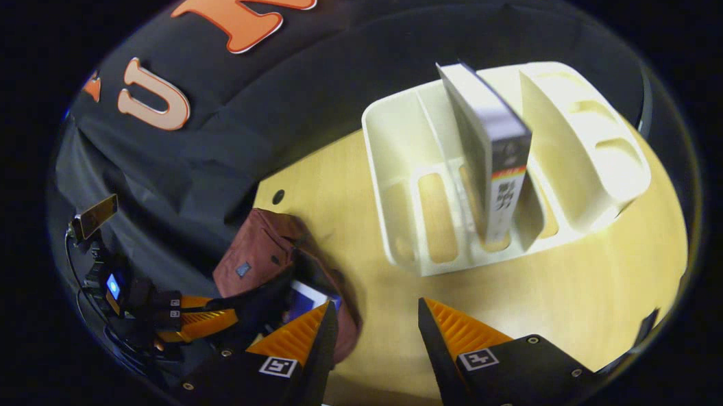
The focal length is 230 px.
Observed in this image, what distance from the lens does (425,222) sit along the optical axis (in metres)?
0.35

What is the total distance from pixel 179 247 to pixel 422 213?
78.2cm

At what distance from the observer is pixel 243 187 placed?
697 mm

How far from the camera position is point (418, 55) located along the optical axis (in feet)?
1.03

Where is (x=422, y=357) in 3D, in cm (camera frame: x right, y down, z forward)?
(8.8, 25.4, 23.9)

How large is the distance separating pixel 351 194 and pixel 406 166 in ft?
0.47

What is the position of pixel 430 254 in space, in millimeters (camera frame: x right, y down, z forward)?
(105, 89, 320)

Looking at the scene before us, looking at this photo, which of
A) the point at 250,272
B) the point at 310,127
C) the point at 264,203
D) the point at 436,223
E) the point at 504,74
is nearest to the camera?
the point at 504,74

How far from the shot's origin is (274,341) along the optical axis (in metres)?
0.08

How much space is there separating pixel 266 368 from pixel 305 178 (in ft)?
1.83

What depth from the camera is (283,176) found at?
25.55 inches

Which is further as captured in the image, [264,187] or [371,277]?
[264,187]

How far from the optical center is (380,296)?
0.33 metres

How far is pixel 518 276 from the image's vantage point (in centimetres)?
22.6

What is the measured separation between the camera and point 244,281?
14.95 inches

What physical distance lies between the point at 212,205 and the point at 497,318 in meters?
0.83

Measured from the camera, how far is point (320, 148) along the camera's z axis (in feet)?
1.95

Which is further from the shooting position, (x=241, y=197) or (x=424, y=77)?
(x=241, y=197)

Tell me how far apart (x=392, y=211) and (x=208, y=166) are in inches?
25.84

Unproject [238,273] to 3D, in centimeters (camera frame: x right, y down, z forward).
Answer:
(-26.4, 16.7, 39.7)

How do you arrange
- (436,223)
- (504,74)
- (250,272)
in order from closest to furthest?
(504,74) → (436,223) → (250,272)

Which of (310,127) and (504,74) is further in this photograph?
(310,127)

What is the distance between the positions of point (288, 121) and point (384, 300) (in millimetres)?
466
